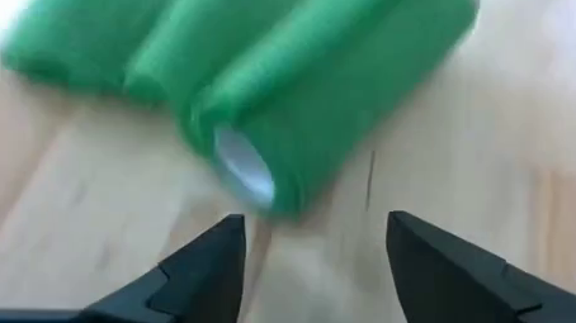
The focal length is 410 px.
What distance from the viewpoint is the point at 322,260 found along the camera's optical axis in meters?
0.122

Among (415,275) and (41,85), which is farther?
(41,85)

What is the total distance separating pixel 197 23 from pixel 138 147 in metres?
0.043

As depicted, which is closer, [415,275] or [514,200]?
[415,275]

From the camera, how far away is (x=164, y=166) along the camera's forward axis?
0.128m

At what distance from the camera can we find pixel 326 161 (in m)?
0.112

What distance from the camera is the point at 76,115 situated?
0.131m

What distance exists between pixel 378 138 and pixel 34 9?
0.117 metres

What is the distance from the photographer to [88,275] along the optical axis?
10.9 cm

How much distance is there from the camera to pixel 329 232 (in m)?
0.126

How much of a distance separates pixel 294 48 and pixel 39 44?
0.077 meters

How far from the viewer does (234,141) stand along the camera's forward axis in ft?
0.382

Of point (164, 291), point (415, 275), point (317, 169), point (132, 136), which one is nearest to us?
point (164, 291)

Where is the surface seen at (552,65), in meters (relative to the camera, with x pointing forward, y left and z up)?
(0.175, -0.111, 0.041)

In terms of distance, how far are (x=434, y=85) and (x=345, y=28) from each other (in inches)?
2.54

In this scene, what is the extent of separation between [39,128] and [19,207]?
27mm

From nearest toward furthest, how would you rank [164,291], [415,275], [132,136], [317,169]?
[164,291]
[415,275]
[317,169]
[132,136]

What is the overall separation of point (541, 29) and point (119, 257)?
7.67 inches

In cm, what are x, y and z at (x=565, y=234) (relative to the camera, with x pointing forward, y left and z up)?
(13.8, -9.2, -2.4)

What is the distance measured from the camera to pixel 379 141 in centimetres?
14.4

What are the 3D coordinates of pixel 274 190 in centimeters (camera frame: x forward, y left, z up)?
(11.0, 0.4, -0.8)

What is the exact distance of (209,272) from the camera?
0.071 metres

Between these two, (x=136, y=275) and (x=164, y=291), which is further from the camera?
(x=136, y=275)
